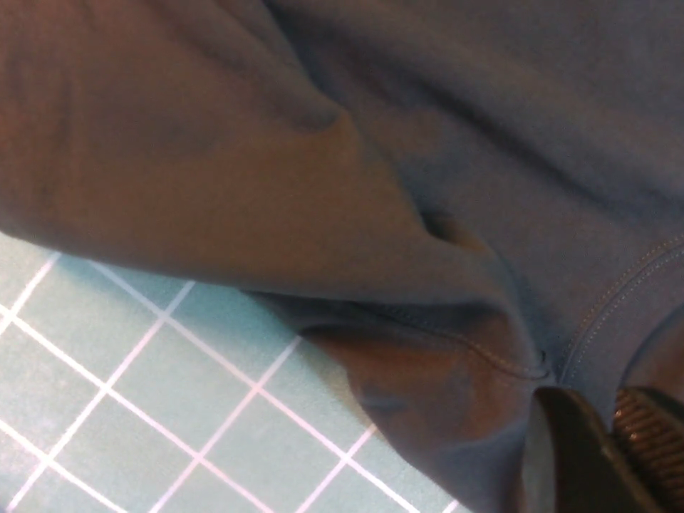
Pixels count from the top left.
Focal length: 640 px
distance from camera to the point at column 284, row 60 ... 253 millimetres.
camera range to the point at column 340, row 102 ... 254 millimetres.
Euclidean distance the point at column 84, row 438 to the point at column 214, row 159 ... 133 millimetres.
